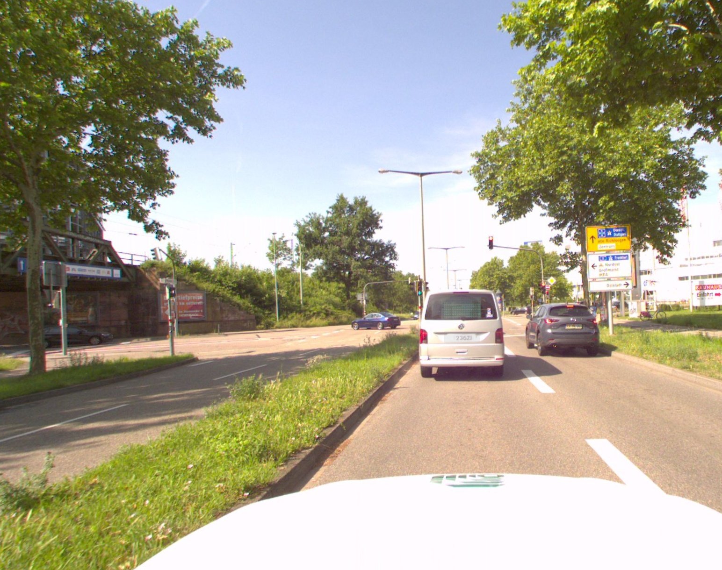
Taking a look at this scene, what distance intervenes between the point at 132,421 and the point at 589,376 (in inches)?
326

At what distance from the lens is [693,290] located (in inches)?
1226

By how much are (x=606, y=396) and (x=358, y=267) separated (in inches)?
2708

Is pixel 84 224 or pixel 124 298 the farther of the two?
pixel 124 298

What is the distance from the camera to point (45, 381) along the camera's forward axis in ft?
43.2

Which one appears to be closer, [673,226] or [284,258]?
[673,226]

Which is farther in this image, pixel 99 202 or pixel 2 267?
pixel 2 267

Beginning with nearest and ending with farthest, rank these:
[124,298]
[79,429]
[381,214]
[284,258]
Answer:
[79,429]
[124,298]
[284,258]
[381,214]

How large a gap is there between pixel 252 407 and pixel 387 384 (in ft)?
9.47

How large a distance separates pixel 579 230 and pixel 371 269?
5823cm

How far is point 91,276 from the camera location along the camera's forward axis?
42.6 metres

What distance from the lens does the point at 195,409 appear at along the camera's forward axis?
8.35 metres

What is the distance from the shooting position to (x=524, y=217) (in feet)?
71.6

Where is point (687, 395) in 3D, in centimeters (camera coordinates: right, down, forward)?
(536, 179, 644)

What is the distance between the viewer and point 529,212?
24878mm

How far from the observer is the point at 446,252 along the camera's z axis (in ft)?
209

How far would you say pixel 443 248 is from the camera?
64.1 meters

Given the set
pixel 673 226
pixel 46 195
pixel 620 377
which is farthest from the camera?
pixel 673 226

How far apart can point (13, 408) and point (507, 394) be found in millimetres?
10181

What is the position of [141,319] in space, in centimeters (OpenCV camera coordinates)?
(-1912, 324, 4684)

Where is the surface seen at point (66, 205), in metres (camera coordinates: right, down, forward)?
(-9.84, -2.67, 18.61)

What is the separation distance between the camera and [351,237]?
75.8 meters

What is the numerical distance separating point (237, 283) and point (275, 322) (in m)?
5.72
